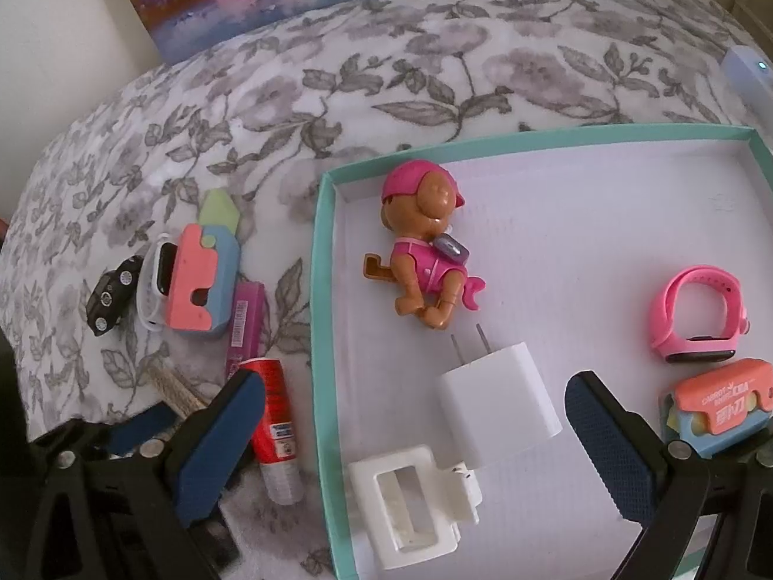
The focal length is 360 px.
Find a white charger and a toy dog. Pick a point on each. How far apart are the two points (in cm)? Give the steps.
White charger: pixel (495, 399), depth: about 13.0 cm
Toy dog: pixel (420, 197), depth: about 15.6 cm
Offset across the image: about 8.6 cm
Depth offset = 15.6 - 13.0 = 2.6 cm
Distance = sqrt(offset across the image^2 + depth offset^2) = sqrt(8.6^2 + 2.6^2) = 9.0 cm
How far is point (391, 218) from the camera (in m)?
0.17
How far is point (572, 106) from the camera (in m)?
0.21
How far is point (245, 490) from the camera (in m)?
0.16
